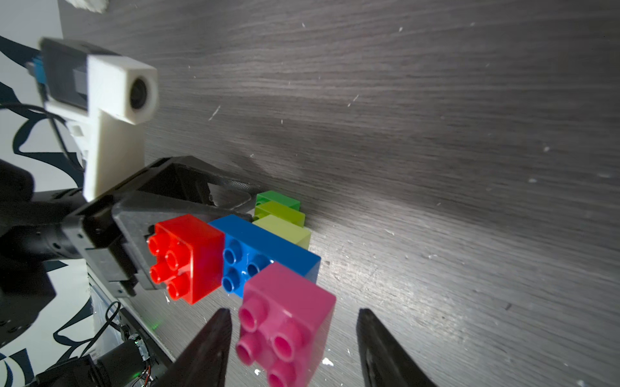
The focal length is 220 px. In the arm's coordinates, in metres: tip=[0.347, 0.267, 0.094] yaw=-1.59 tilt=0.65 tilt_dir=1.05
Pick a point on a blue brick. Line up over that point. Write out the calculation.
Blue brick: at (253, 247)
Spot straight below the gripper: (302, 318)
Error right in the picture ≈ -0.027 m
Error up in the picture ≈ 0.024 m
Picture right, in the arm's axes = (cos(yaw), sin(yaw)) = (cos(-1.59), sin(-1.59)) = (-0.019, -1.000)
Picture up, in the arm's axes = (-sin(yaw), cos(yaw)) = (1.000, -0.019)
Move = error right * picture right + error up * picture up = -0.027 * (-0.019, -1.000) + 0.024 * (1.000, -0.019) = (0.025, 0.027) m
New position = tip + move = (0.347, 0.267) + (0.025, 0.027) = (0.372, 0.294) m
Distance to move = sqrt(0.025^2 + 0.027^2) = 0.037 m
Already lined up (within 0.02 m)? 0.037 >= 0.02, so no
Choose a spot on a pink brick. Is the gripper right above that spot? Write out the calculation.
Pink brick: at (287, 308)
Spot straight below the gripper: (302, 318)
Error right in the picture ≈ 0.004 m
Error up in the picture ≈ 0.016 m
Picture right, in the arm's axes = (cos(yaw), sin(yaw)) = (cos(-1.59), sin(-1.59)) = (-0.019, -1.000)
Picture up, in the arm's axes = (-sin(yaw), cos(yaw)) = (1.000, -0.019)
Move = error right * picture right + error up * picture up = 0.004 * (-0.019, -1.000) + 0.016 * (1.000, -0.019) = (0.016, -0.004) m
New position = tip + move = (0.347, 0.267) + (0.016, -0.004) = (0.363, 0.263) m
Distance to move = sqrt(0.016^2 + (-0.004)^2) = 0.016 m
Lined up (within 0.02 m)? 0.016 < 0.02, so yes
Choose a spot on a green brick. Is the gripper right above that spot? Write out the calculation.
Green brick: at (289, 231)
Spot straight below the gripper: (302, 318)
Error right in the picture ≈ -0.030 m
Error up in the picture ≈ 0.023 m
Picture right, in the arm's axes = (cos(yaw), sin(yaw)) = (cos(-1.59), sin(-1.59)) = (-0.019, -1.000)
Picture up, in the arm's axes = (-sin(yaw), cos(yaw)) = (1.000, -0.019)
Move = error right * picture right + error up * picture up = -0.030 * (-0.019, -1.000) + 0.023 * (1.000, -0.019) = (0.024, 0.030) m
New position = tip + move = (0.347, 0.267) + (0.024, 0.030) = (0.371, 0.297) m
Distance to move = sqrt(0.024^2 + 0.030^2) = 0.038 m
Lined up (within 0.02 m)? 0.038 >= 0.02, so no
